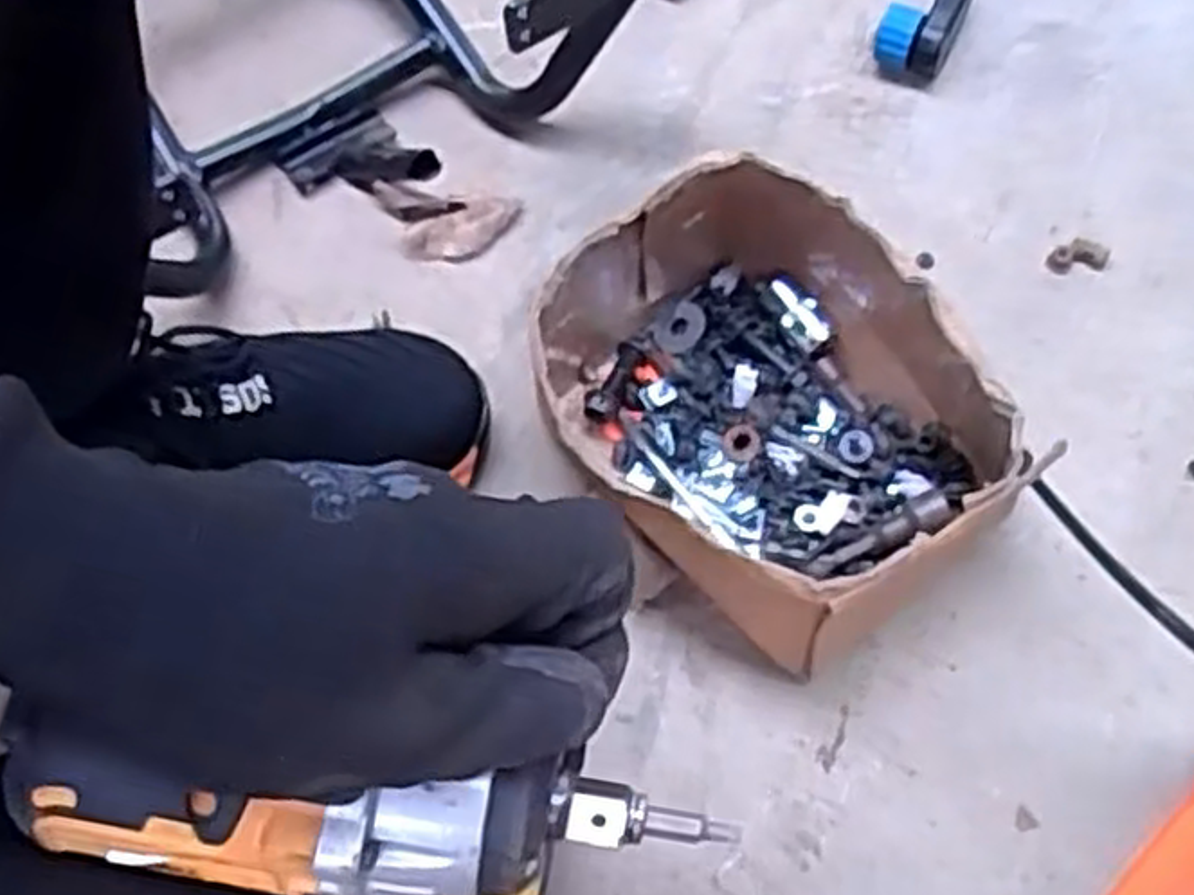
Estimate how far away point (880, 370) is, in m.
0.502
